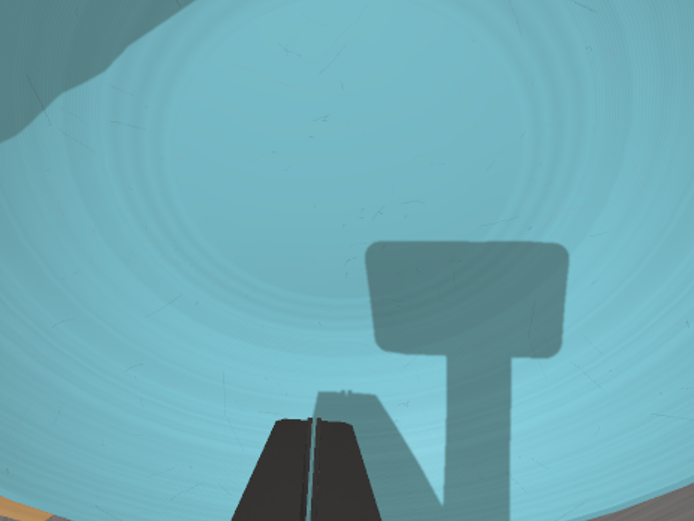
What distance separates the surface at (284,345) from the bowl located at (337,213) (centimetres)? 4.1 centimetres.
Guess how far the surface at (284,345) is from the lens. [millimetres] 135 millimetres.
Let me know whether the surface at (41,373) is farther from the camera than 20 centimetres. No.
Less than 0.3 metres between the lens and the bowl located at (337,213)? Yes.
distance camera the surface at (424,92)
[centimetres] 9.5 centimetres.
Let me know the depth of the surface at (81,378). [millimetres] 116 millimetres.
